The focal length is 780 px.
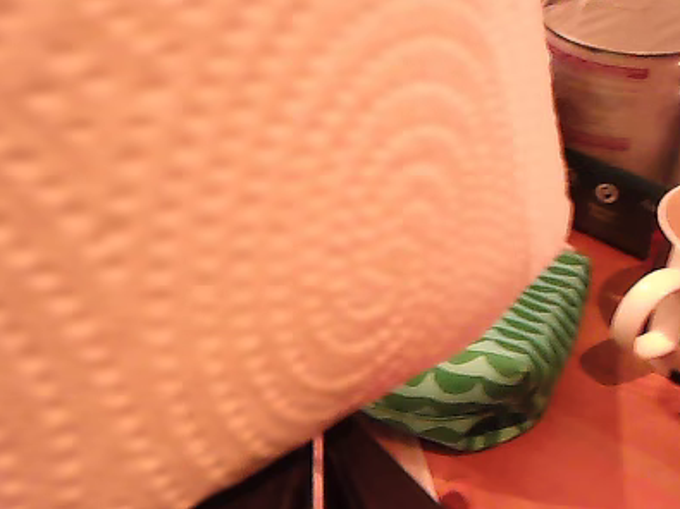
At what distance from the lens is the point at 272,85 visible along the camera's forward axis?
2.79 inches

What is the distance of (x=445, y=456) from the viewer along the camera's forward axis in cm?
36.4

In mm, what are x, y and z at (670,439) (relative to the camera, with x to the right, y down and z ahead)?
(156, 87, 376)

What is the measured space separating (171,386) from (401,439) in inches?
12.10

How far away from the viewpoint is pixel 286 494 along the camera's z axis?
9.7cm

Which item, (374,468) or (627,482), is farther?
(627,482)

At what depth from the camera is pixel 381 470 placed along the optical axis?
0.103 meters

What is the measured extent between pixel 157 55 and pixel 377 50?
0.90 inches

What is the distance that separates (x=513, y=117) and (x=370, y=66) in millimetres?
25

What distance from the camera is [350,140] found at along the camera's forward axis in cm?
7.9

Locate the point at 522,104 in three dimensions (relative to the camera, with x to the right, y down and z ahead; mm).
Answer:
(22, -18, 95)

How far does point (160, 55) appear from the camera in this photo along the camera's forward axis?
0.209 ft

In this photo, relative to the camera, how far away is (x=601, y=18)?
1.532 ft

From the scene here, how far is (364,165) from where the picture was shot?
0.265ft

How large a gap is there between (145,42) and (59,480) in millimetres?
41

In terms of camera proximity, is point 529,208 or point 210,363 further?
point 529,208

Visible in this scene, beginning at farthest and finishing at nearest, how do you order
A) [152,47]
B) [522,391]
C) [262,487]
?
[522,391], [262,487], [152,47]

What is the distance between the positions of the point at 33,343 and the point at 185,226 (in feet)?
0.054

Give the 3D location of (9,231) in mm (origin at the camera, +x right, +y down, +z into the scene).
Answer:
(-26, -2, 61)

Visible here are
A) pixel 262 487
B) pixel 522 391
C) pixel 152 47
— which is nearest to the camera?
pixel 152 47

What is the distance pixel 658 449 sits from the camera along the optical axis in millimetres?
371
